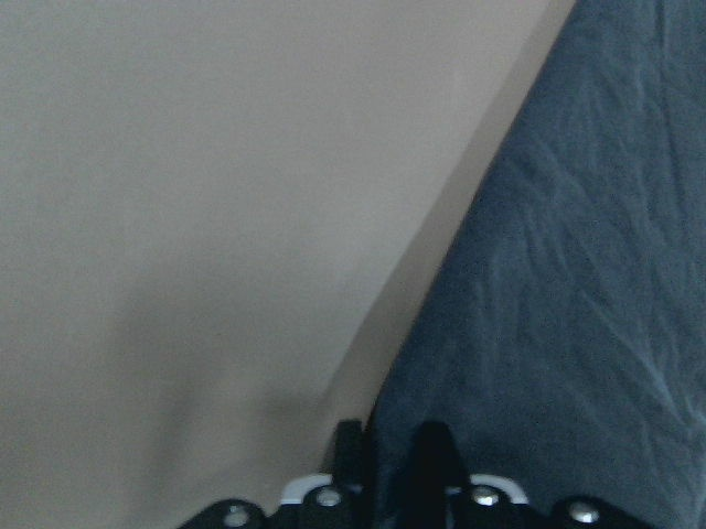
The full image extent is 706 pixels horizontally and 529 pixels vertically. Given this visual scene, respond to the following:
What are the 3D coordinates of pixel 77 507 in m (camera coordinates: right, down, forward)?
(-0.074, 0.064, 0.137)

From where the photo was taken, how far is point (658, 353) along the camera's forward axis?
0.627ft

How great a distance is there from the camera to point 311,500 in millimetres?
105

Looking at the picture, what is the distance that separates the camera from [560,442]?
17.1 centimetres

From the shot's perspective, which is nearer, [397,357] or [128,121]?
[128,121]

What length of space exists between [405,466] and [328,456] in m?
0.03

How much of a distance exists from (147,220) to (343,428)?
0.273ft

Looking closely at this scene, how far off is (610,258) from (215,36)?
0.512ft

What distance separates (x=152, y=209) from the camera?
14.5 cm

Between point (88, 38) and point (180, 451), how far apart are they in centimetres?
11.8

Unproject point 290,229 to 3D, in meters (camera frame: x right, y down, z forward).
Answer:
(-0.020, -0.012, 0.161)

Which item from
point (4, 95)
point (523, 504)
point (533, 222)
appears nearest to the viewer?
point (523, 504)

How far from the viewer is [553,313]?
0.591 ft

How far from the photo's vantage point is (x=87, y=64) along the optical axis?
13.9 cm

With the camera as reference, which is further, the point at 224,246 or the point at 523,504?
the point at 224,246

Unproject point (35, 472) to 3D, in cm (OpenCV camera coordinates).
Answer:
(-8.3, 5.4, 13.4)

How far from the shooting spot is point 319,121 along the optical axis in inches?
6.49

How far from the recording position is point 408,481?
0.463ft

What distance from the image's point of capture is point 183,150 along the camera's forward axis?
0.487 ft

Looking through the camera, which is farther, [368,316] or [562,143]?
[562,143]

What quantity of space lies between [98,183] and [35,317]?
1.54 inches

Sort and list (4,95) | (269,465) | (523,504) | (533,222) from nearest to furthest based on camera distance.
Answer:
(523,504)
(4,95)
(269,465)
(533,222)
